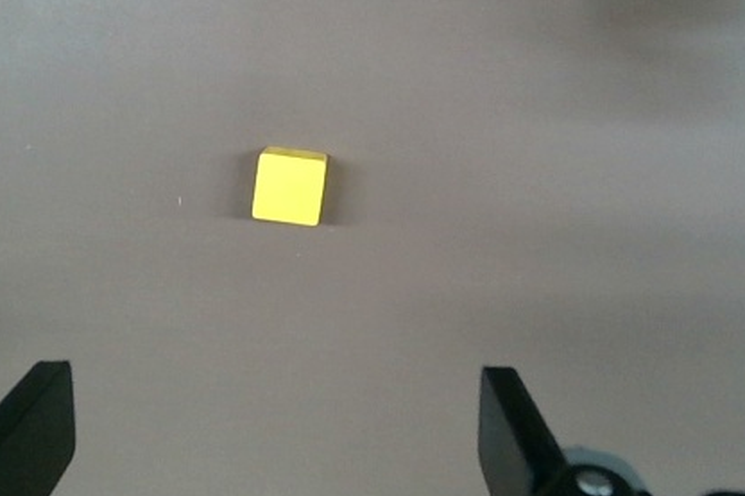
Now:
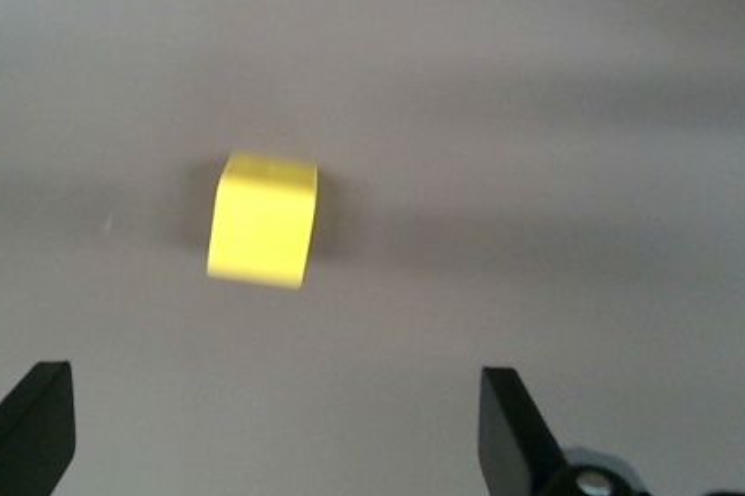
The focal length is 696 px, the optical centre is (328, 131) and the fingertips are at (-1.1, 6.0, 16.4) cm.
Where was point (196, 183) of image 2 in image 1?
[240, 166]
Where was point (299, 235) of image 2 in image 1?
[314, 189]
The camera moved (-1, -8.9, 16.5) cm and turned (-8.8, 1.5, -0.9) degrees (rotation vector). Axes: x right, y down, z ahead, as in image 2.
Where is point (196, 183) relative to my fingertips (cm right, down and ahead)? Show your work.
In image 1: (240, 166)
Lens distortion: small
With the camera's turn undone = (240, 166) rotated by (8.8, -1.5, 0.9) degrees = (221, 57)
Disparity in y = 57 - 183 = -126 px
Pixels from centre = 57 - 131 = -74 px
Depth = (focal length * move down - pixels from centre * move ahead) / disparity = (696 * (-8.9) - (-74) * 16.5) / (-126) = (-6194.4 - (-1221)) / (-126) = -4973.4 / (-126) = 39.5 cm
Right of the camera = (x - centre x) * depth / focal length = (196 - 328) * 39.5 / 696 = -7.5 cm
Down from the camera = (y - centre y) * depth / focal length = (183 - 131) * 39.5 / 696 = 3.0 cm
From the fingertips = (right, down, depth) - fingertips = (-7.5, 3.0, 39.5) - (-1.1, 6.0, 16.4) = (-6.4, -3.0, 23.1) cm
Is that point where the fingertips would close? no
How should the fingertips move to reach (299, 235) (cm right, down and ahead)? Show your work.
In image 1: (314, 189)
Lens distortion: small
With the camera's turn undone = (314, 189) rotated by (8.8, -1.5, 0.9) degrees = (296, 82)
Disparity in y = 82 - 235 = -153 px
Pixels from centre = 82 - 131 = -49 px
Depth = (focal length * move down - pixels from centre * move ahead) / disparity = (696 * (-8.9) - (-49) * 16.5) / (-153) = (-6194.4 - (-808.5)) / (-153) = -5385.9 / (-153) = 35.2 cm
Right of the camera = (x - centre x) * depth / focal length = (299 - 328) * 35.2 / 696 = -1.5 cm
Down from the camera = (y - centre y) * depth / focal length = (235 - 131) * 35.2 / 696 = 5.3 cm
From the fingertips = (right, down, depth) - fingertips = (-1.5, 5.3, 35.2) - (-1.1, 6.0, 16.4) = (-0.4, -0.7, 18.8) cm
Is that point where the fingertips would close? no
